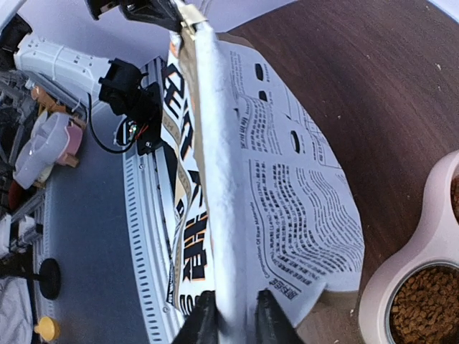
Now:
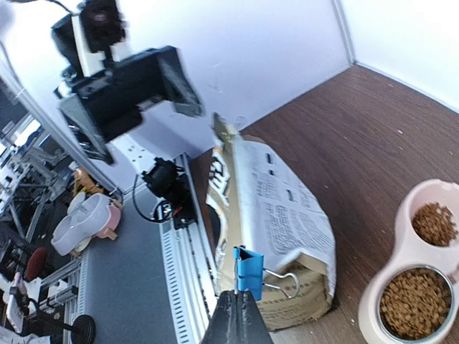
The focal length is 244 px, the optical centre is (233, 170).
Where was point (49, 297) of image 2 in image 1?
[19, 236]
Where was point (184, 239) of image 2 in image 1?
[149, 169]
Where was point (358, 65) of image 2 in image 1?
out of view
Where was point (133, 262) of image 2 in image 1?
[94, 195]
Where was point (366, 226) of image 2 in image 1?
[387, 184]
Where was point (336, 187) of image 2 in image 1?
[351, 119]
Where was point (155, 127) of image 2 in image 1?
[120, 28]
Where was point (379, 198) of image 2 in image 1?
[407, 148]
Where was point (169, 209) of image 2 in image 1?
[135, 128]
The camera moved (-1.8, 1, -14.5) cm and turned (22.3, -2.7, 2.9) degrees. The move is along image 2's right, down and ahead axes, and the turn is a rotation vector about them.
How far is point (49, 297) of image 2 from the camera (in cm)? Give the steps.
In image 1: (19, 236)
Lens distortion: too large to triangulate
Depth ≈ 62.0 cm
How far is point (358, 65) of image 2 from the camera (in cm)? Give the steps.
In image 1: out of view, so can't triangulate
Depth ≈ 74.1 cm
